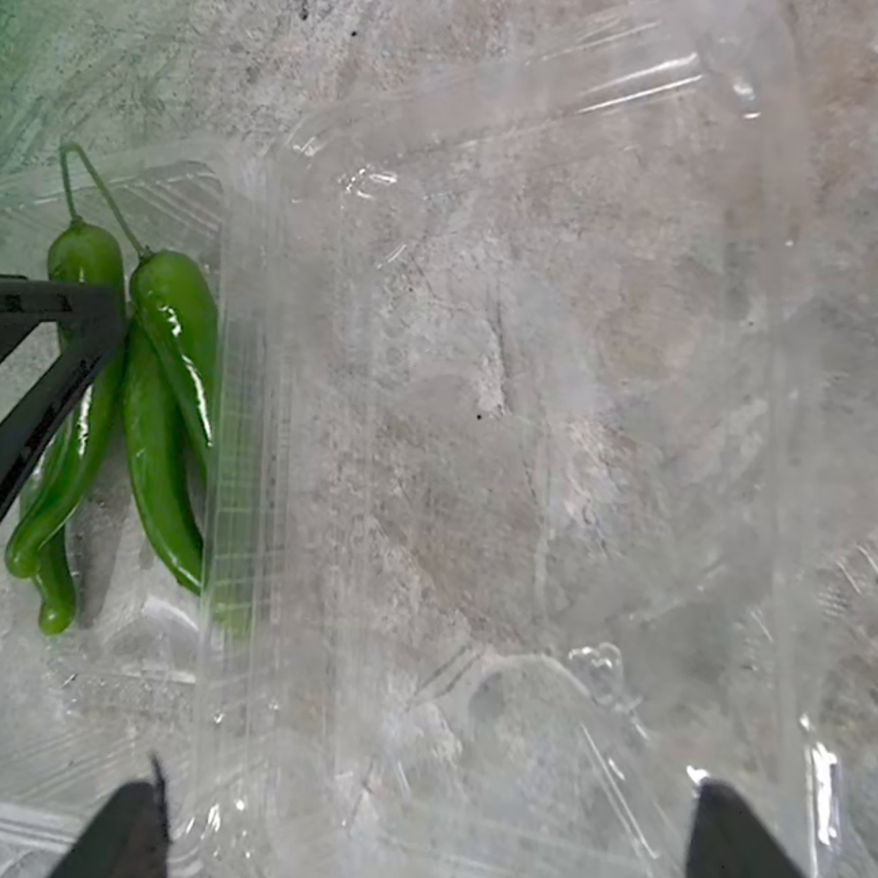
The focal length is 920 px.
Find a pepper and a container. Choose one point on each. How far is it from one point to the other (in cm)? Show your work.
Pepper: at (167, 291), depth ≈ 27.0 cm
Container: at (513, 416), depth ≈ 25.7 cm
Difference across the image ≈ 10.6 cm
Depth difference = 27.0 - 25.7 = 1.3 cm
Straight-line distance = √(difference across the image² + depth difference²) = √(10.6² + 1.3²) = 10.7 cm
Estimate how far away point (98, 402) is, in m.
0.285
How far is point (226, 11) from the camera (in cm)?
33.2
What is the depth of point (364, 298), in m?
0.286
